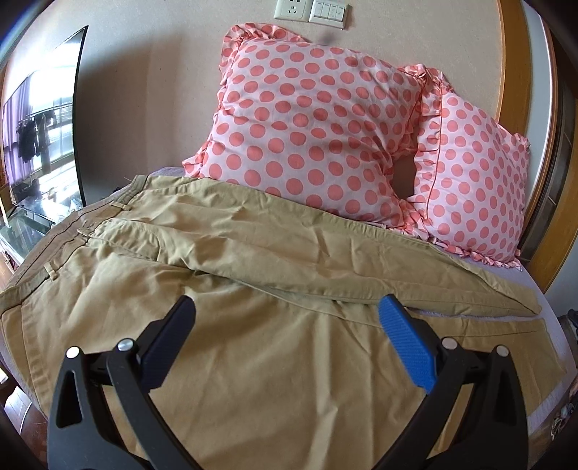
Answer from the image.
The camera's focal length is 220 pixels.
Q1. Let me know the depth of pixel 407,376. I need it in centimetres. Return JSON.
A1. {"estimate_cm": 16.2}

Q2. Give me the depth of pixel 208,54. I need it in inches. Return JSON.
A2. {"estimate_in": 16.0}

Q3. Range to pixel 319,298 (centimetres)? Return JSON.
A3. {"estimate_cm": 23.4}

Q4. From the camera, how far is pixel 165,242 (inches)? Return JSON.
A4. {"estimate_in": 9.5}

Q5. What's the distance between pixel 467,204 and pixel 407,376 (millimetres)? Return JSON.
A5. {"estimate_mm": 393}

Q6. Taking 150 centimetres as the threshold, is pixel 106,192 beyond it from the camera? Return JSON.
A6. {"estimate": false}

